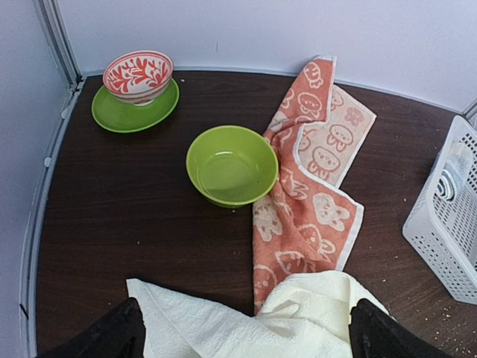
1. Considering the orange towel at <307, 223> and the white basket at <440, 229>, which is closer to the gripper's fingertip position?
orange towel
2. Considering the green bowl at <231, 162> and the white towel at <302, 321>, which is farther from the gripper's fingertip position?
green bowl
